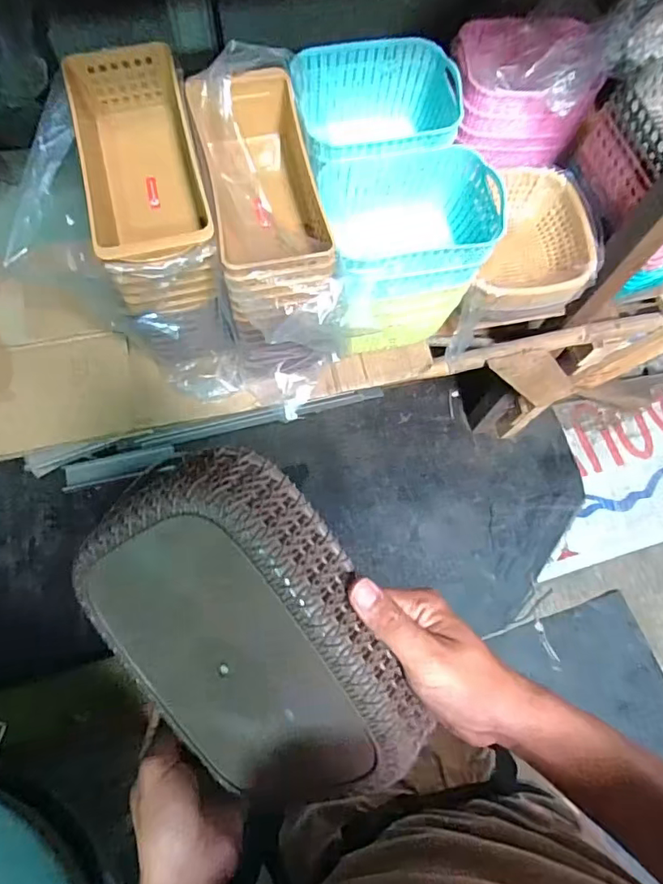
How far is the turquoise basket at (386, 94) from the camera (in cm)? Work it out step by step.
Opposite edges: (296, 108), (461, 81)
Real size ≈ 24.8 cm
Apparent size = √((461 − 296)² + (108 − 81)²) = 167 px
Focal length ≈ 530 px
Distance = focal length × real size ÷ apparent size = 530 × 24.8 ÷ 167 = 78.7 cm
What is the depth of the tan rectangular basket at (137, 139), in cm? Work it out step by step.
Opposite edges: (120, 47), (156, 255)
Real size ≈ 27.0 cm
Apparent size = √((156 − 120)² + (255 − 47)²) = 211 px
Distance = focal length × real size ÷ apparent size = 530 × 27.0 ÷ 211 = 67.8 cm
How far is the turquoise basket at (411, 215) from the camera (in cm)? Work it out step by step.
Opposite edges: (322, 205), (505, 205)
Real size ≈ 26.2 cm
Apparent size = 505 − 322 = 183 px
Distance = focal length × real size ÷ apparent size = 530 × 26.2 ÷ 183 = 75.9 cm
